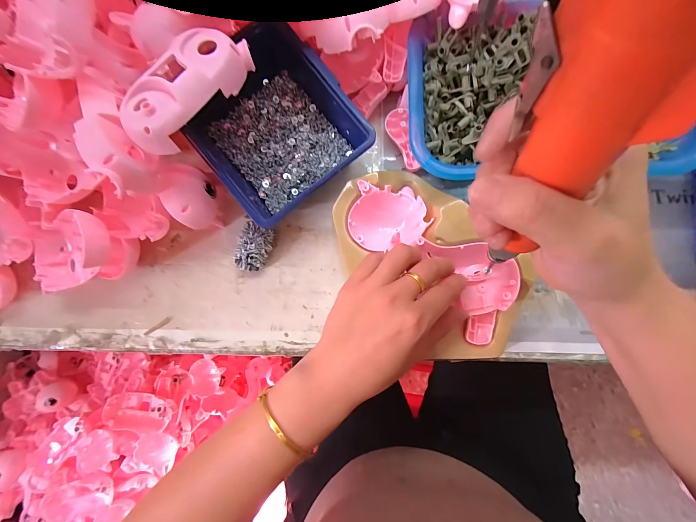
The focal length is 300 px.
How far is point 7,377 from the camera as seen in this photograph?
2.390ft

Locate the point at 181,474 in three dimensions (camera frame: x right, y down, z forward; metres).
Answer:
(-0.126, 0.161, 0.226)

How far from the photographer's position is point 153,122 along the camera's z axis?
0.219 m

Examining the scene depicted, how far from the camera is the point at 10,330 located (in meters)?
0.337

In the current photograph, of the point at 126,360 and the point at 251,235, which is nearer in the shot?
the point at 251,235

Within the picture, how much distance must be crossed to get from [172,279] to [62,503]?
0.576 meters

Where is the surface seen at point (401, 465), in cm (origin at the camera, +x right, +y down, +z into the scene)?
(5.9, 22.2, 32.6)

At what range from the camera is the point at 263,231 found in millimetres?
309

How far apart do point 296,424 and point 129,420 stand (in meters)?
0.567

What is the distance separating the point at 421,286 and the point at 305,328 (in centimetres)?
14.9

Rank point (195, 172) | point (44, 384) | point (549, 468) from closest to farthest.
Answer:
point (195, 172)
point (549, 468)
point (44, 384)

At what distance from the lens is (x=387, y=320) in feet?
0.691

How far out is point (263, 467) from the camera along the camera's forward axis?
0.694ft

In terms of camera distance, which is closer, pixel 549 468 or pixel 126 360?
pixel 549 468

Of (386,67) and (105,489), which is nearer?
(386,67)

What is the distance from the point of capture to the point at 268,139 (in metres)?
0.327

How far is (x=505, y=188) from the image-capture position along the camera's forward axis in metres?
0.130

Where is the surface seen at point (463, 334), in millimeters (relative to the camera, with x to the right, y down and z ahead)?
(104, 66, 269)

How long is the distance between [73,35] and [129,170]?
0.302 feet

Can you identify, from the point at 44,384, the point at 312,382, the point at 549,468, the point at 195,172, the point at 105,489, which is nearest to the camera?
the point at 312,382

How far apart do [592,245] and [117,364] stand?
0.872 m

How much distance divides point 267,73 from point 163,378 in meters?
0.585

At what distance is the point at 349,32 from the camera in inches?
10.21
